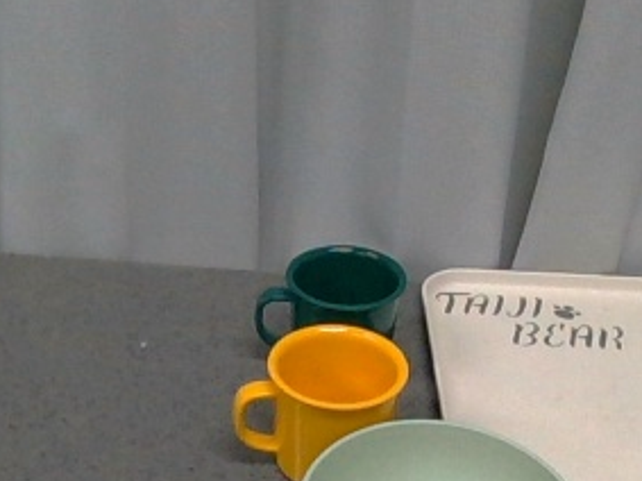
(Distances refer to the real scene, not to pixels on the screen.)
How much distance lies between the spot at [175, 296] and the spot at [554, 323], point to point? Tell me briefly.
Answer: Close to 0.285 m.
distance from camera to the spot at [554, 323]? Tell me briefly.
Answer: The camera is 0.672 m from the spot at [554, 323].
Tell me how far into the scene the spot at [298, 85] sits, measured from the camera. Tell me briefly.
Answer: Looks like 0.666 m.
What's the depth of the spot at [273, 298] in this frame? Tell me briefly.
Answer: The depth is 0.580 m.
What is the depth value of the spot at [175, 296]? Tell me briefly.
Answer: 0.688 m or so.
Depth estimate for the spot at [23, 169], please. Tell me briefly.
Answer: I'd estimate 0.701 m.
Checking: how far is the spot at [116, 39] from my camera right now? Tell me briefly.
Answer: 0.646 m, roughly.
